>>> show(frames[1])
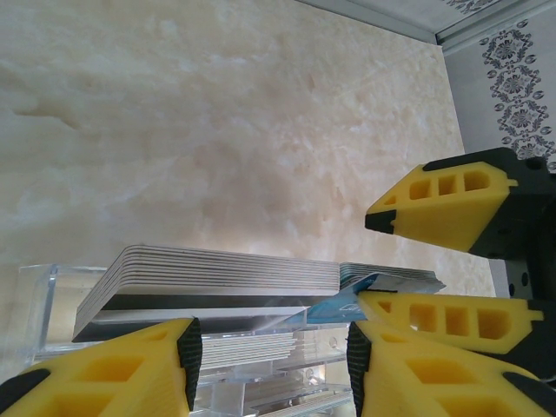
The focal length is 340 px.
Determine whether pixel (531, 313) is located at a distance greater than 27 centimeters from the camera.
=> No.
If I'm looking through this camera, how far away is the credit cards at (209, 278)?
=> 10.1 centimeters.
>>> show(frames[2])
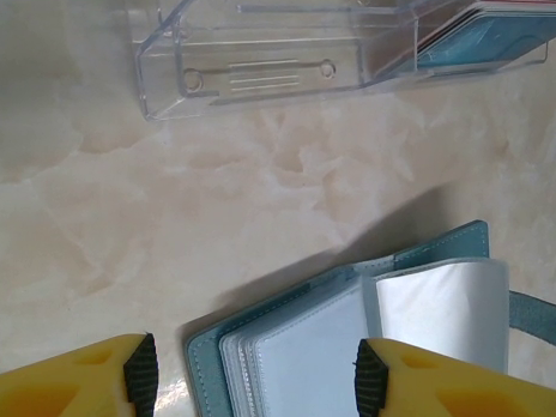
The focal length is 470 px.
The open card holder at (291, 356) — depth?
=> 18.0 centimeters.
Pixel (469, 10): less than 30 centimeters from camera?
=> Yes.
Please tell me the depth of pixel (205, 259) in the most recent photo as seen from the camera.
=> 17.3 centimeters.
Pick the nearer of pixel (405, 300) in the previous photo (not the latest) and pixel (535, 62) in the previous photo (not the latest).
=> Pixel (405, 300) in the previous photo (not the latest).
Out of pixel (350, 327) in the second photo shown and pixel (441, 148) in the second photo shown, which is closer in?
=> Pixel (350, 327) in the second photo shown.
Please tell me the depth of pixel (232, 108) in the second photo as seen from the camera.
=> 17.2 centimeters.
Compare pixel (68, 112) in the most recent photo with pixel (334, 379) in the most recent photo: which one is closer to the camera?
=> Pixel (68, 112) in the most recent photo.
